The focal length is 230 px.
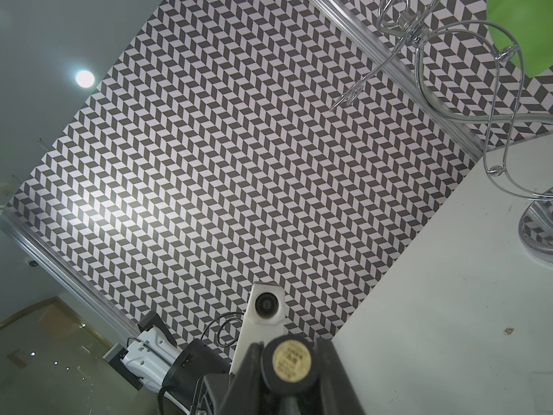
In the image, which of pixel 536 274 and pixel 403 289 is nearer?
pixel 536 274

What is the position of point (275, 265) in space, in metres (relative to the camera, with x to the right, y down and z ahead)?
(0.001, 0.152, 0.639)

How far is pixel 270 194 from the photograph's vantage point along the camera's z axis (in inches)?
25.05

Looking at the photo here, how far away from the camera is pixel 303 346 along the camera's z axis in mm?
75

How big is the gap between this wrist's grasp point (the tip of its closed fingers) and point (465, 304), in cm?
39.6

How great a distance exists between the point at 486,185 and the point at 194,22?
2.663 ft

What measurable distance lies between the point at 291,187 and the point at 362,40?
407 mm

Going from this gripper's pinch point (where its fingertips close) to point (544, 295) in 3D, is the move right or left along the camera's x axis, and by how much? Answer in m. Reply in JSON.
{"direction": "right", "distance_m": 0.320}

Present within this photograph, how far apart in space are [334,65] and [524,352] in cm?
65.3

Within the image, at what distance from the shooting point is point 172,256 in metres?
0.631

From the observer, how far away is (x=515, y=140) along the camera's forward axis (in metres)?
0.547

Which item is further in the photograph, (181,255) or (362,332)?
(181,255)

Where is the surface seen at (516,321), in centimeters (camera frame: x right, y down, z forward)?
(29.8, 13.2, 27.9)

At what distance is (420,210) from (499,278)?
33.0 centimetres

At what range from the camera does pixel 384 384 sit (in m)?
0.361

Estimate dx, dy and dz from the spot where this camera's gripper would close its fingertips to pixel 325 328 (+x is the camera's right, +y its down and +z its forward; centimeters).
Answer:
(13.5, 26.6, 55.0)

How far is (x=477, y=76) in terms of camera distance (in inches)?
20.27

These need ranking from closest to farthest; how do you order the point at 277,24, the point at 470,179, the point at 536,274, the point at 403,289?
the point at 536,274
the point at 403,289
the point at 470,179
the point at 277,24

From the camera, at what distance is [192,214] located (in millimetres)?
630

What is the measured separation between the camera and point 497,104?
525mm

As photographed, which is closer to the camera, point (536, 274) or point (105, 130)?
point (536, 274)

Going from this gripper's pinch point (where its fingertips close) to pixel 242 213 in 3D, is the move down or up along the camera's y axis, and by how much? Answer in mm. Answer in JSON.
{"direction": "up", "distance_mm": 36}

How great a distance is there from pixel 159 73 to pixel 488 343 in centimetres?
84.2

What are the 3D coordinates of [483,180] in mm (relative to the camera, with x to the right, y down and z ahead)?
(482, -60, 541)

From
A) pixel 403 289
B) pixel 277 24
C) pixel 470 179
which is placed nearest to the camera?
pixel 403 289

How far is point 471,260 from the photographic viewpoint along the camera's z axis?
0.401 m

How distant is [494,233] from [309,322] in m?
0.458
